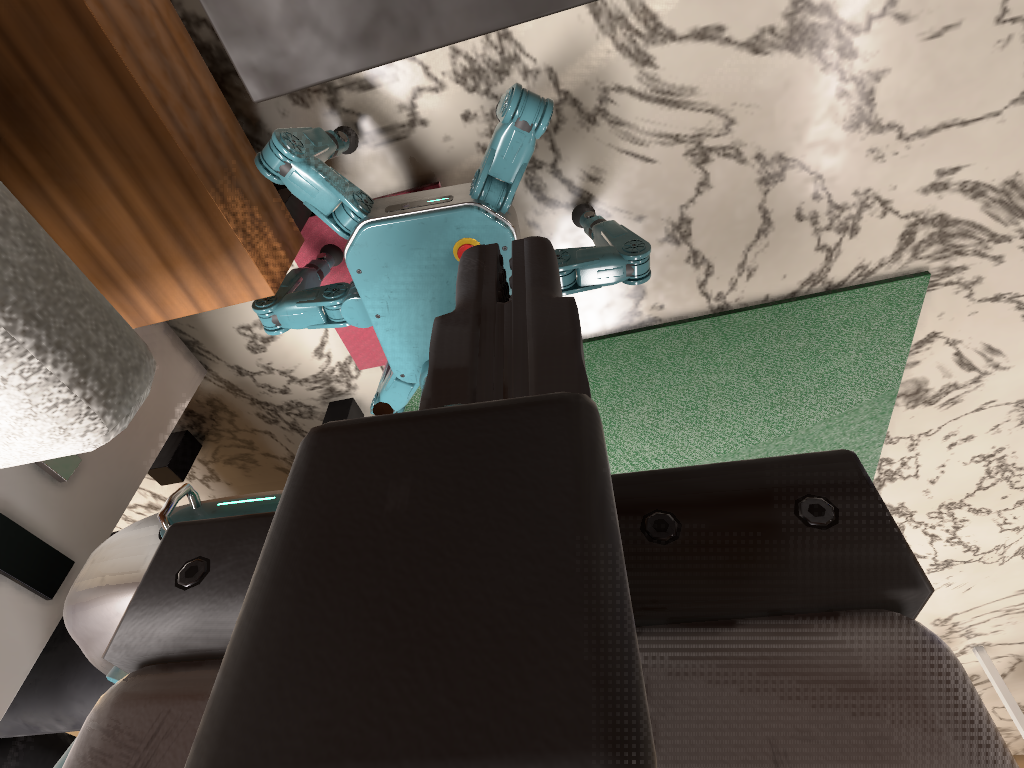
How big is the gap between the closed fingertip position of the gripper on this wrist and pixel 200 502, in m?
0.41

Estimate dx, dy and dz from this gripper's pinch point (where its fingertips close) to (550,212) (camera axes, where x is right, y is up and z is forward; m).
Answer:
(0.076, 0.316, 0.981)

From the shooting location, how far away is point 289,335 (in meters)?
1.35

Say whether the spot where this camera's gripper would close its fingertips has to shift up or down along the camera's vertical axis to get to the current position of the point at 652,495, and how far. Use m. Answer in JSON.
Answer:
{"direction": "down", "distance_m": 0.041}

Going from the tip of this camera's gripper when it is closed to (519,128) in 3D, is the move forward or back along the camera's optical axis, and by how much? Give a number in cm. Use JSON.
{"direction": "forward", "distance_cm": 64.0}

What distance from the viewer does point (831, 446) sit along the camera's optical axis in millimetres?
1591

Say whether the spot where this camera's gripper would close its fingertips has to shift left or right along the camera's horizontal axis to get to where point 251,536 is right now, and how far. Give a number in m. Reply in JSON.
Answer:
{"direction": "left", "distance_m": 0.036}

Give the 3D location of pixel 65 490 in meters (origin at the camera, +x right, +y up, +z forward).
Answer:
(-0.797, -0.190, 1.014)

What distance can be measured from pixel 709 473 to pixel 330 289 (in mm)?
1023

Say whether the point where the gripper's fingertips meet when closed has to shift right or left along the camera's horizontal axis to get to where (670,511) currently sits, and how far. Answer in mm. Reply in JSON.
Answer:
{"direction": "right", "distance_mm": 19}

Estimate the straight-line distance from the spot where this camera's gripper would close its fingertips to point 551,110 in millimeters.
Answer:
722

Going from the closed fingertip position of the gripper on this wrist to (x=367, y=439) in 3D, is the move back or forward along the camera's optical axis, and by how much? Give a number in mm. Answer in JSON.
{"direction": "back", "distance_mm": 100}

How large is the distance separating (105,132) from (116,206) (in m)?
0.11

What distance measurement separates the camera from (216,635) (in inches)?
2.68

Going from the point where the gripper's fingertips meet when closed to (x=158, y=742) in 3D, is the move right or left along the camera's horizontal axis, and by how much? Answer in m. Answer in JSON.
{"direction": "left", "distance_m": 0.037}

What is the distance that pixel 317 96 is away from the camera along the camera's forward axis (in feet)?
3.25

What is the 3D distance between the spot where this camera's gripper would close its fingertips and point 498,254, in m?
0.01

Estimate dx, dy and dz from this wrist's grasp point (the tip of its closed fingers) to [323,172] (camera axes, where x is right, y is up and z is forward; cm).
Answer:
(-28.3, 29.0, 69.6)

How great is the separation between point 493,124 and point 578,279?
0.33m

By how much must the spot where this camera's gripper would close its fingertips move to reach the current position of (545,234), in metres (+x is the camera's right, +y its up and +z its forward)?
(0.068, 0.281, 1.014)
